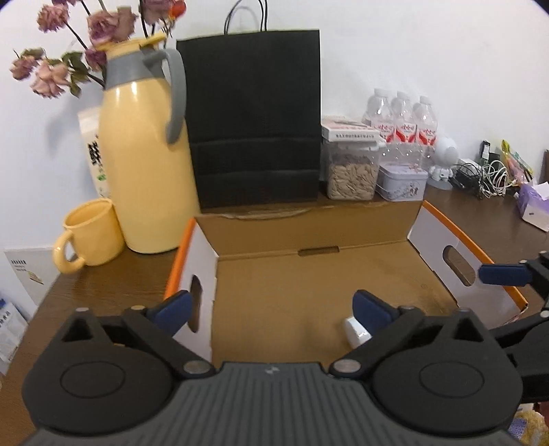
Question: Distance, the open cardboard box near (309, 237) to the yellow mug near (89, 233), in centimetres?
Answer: 32.4 centimetres

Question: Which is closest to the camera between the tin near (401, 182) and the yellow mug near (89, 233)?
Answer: The yellow mug

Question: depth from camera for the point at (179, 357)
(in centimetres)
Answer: 6.4 centimetres

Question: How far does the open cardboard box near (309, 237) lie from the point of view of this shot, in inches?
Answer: 13.5 inches

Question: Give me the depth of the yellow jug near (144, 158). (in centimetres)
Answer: 29.5 centimetres

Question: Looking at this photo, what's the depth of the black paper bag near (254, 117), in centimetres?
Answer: 41.8 centimetres

